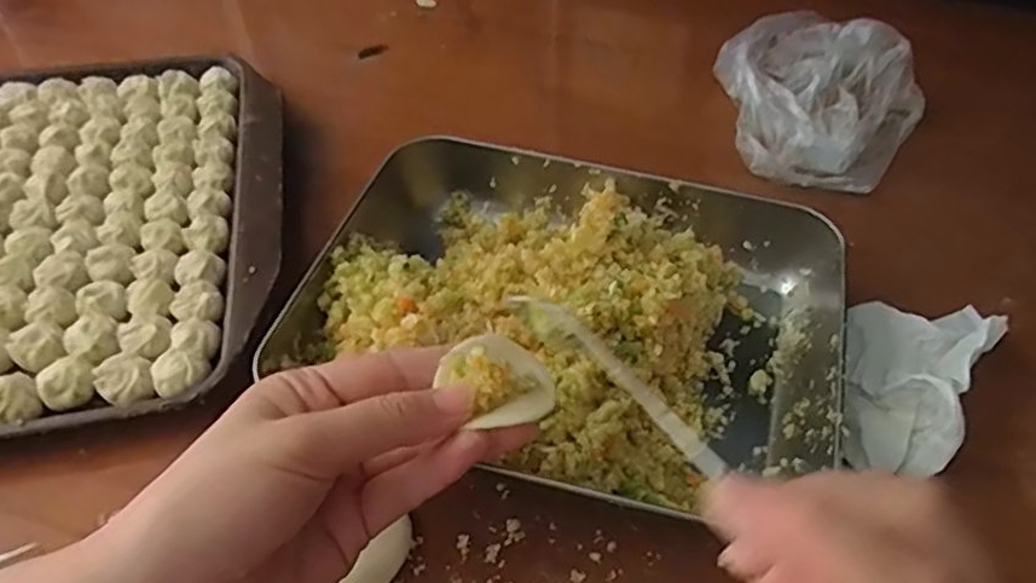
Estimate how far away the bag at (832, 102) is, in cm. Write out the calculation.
Opposite edges: (725, 94), (923, 94)
Physical size ≈ 13.4 cm
Apparent size = 923 - 725 = 198 px
Focal length ≈ 720 px
Distance = focal length · physical size / apparent size = 720 · 13.4 / 198 = 48.7 cm
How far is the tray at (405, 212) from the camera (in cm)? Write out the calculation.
Opposite edges: (262, 338), (841, 445)
Physical size ≈ 30.3 cm
Apparent size = √((841 - 262)² + (445 - 338)²) = 589 px
Distance = focal length · physical size / apparent size = 720 · 30.3 / 589 = 37.0 cm
